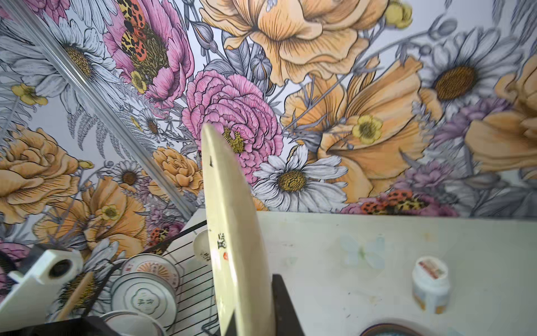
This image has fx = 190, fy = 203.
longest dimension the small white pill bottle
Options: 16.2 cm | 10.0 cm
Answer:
10.0 cm
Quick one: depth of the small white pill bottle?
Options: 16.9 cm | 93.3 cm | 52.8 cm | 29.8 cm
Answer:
29.8 cm
